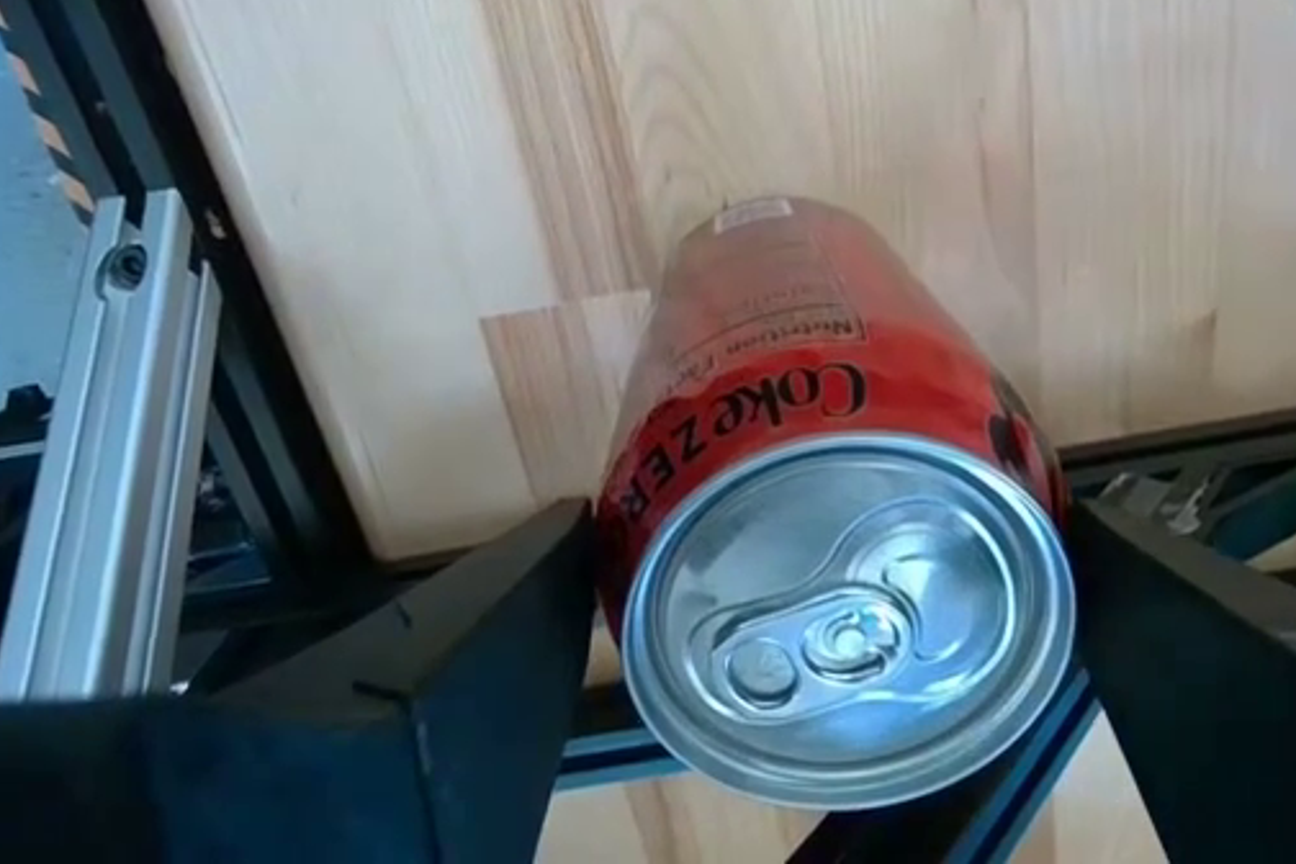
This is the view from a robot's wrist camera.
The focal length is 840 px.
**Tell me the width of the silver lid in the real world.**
5.3 centimeters

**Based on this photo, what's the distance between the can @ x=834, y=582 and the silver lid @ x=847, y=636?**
0.8 centimeters

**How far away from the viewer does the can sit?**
9.8 centimeters

